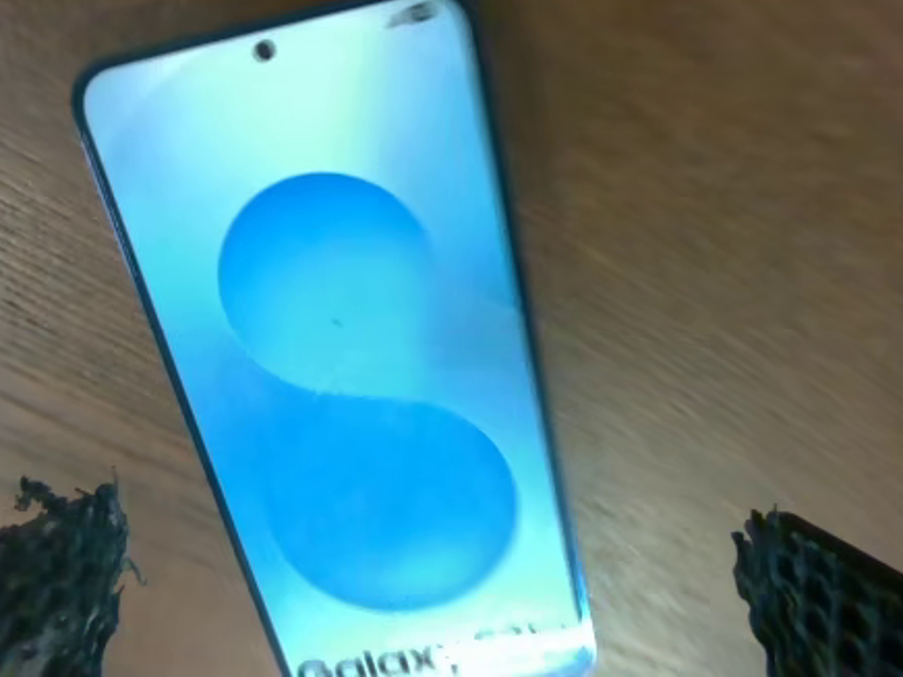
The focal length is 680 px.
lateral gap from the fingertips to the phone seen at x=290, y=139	2.9 centimeters left
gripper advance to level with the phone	5.8 centimeters
